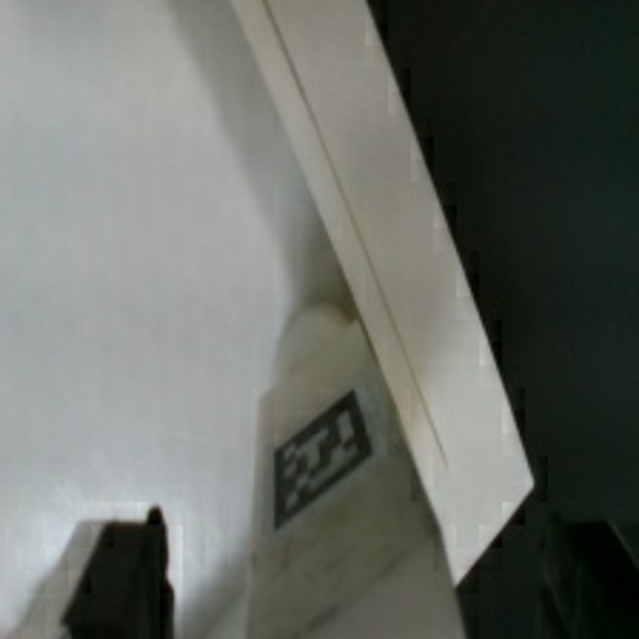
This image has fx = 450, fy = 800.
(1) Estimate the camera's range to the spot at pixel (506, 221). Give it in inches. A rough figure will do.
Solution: 6 in
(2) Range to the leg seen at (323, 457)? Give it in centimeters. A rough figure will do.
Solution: 9 cm
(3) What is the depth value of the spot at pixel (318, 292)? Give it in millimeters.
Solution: 151 mm
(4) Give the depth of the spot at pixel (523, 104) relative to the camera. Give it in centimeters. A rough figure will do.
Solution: 15 cm
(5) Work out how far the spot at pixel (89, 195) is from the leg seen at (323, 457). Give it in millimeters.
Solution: 93 mm
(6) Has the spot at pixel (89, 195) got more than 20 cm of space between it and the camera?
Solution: no
